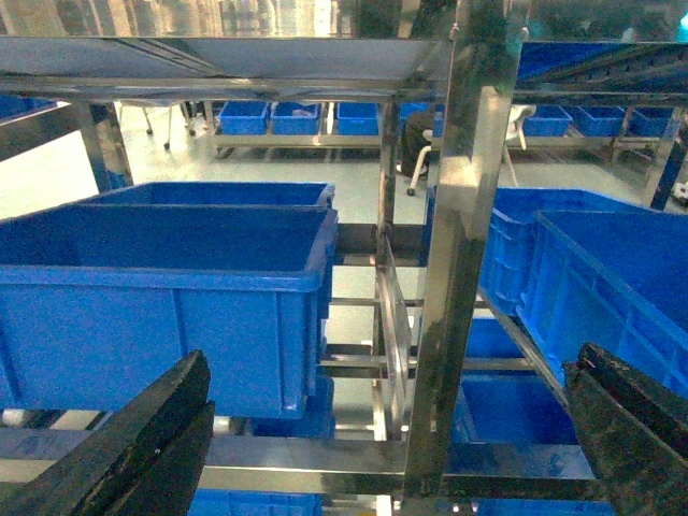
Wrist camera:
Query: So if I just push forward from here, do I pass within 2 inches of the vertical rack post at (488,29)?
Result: no
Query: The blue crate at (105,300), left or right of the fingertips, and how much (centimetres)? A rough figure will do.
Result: left: 25 centimetres
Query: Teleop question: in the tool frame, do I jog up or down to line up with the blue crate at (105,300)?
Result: down
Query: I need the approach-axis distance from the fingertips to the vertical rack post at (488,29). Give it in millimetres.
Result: 182 millimetres
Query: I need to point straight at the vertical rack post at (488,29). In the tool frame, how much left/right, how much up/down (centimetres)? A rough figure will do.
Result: right: 6 centimetres / up: 6 centimetres
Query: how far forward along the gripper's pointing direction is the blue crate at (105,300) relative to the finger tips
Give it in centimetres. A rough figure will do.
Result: 27 centimetres
